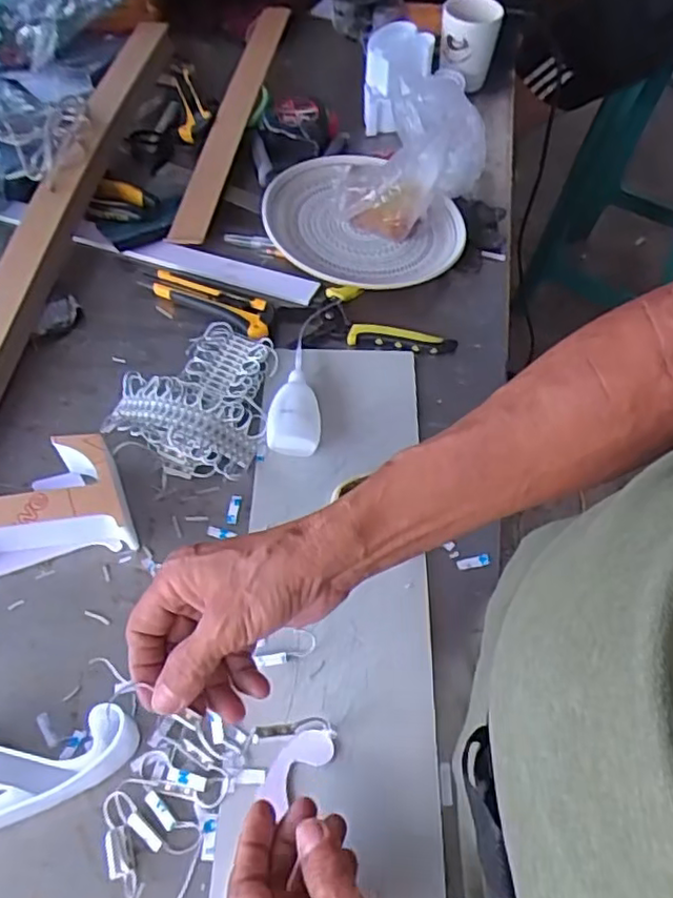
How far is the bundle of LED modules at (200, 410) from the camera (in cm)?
58.5
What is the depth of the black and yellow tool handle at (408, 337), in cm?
63.7
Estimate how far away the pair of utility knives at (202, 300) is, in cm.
65.9
